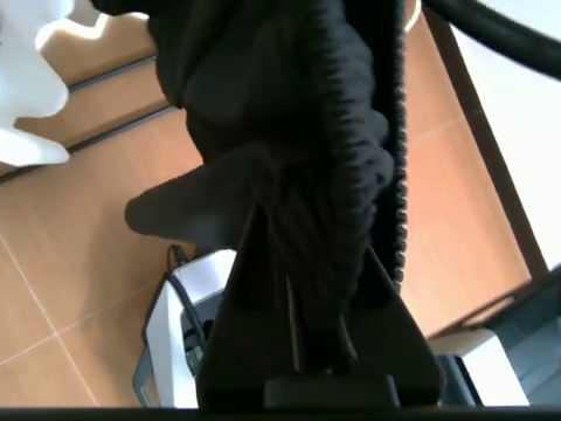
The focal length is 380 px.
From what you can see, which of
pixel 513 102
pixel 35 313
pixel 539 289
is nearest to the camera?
pixel 539 289

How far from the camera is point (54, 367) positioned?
106.4 centimetres

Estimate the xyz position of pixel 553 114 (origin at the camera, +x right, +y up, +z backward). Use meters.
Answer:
(0.886, 0.314, -1.262)

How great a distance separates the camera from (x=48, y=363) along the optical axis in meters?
1.060

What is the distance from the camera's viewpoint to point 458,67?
1463mm

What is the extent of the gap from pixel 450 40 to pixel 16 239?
160.1cm

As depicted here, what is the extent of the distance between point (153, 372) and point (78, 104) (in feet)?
2.563

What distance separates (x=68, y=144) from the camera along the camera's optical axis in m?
1.089

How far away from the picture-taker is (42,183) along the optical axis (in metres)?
1.077

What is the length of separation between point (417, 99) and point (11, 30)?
1.304 meters

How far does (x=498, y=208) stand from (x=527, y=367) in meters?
1.315

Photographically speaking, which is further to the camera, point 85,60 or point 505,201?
point 505,201

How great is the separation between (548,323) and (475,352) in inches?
3.96

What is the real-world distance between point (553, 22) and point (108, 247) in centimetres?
145.2

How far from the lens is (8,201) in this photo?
1051mm

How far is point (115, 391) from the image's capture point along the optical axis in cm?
110.5

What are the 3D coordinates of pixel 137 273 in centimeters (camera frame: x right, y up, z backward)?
(-43.1, -18.7, -114.2)

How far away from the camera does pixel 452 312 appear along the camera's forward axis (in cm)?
147.3

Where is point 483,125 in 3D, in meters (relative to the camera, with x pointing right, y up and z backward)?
(0.776, 0.326, -1.485)

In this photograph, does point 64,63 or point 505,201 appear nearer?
point 64,63

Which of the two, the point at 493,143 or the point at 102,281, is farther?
the point at 493,143

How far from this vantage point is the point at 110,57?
112.7cm

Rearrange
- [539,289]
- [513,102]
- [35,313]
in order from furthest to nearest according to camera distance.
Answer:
[513,102] → [35,313] → [539,289]
